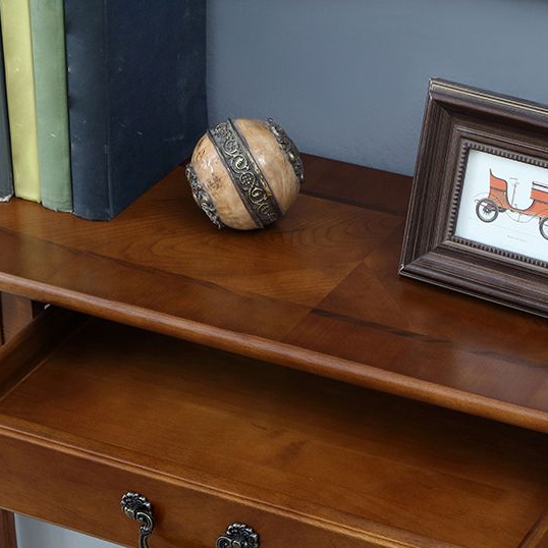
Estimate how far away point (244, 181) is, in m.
1.85
